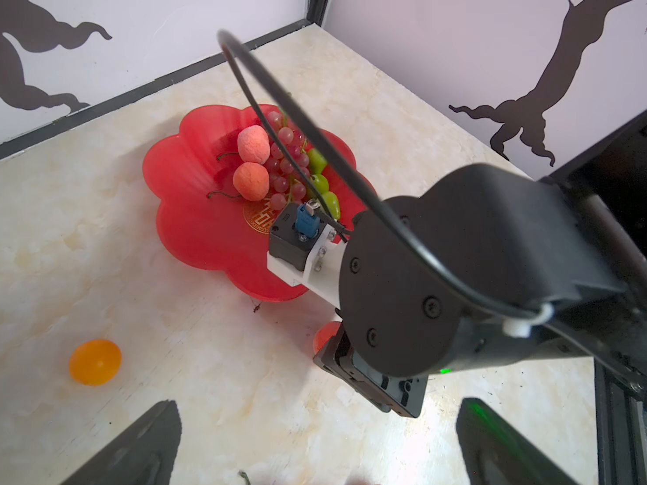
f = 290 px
Q: How far should the hand move laterally to line up with the red flower-shaped fruit bowl seen at column 187, row 222?
A: left 12.8 cm
Q: fingertips to the red flower-shaped fruit bowl seen at column 187, row 222, forward component along the tool axis only?
A: 21.9 cm
